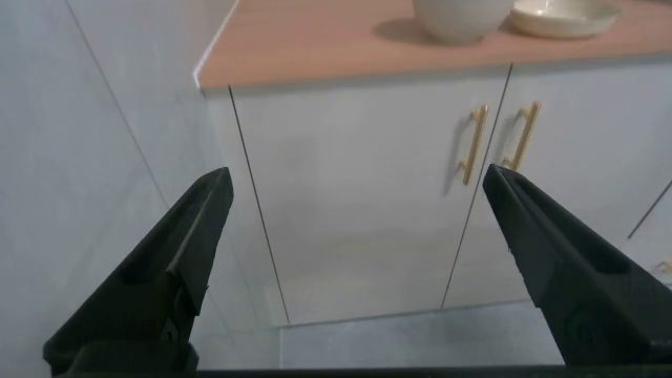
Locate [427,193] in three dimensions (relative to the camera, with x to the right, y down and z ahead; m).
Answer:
(0.148, 0.003, 0.551)

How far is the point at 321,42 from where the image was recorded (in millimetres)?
488

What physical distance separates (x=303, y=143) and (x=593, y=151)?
0.460m

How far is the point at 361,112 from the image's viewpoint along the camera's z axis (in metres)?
0.440

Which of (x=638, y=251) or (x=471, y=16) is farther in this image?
(x=638, y=251)

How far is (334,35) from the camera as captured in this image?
20.67 inches

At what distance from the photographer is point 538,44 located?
44.6cm

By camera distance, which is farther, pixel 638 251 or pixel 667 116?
pixel 638 251

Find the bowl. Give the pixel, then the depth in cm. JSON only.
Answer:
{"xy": [459, 18], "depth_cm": 44.2}

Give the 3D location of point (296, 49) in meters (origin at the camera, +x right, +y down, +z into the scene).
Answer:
(-0.052, -0.190, 0.457)

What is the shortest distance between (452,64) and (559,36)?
195 millimetres

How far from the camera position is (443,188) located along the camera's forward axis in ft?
1.796

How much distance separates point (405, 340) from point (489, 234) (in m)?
0.447

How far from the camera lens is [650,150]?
0.554 metres

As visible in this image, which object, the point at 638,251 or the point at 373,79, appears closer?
the point at 373,79

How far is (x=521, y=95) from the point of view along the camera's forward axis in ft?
1.489

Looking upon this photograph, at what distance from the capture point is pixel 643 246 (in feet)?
2.387

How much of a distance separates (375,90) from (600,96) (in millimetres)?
323
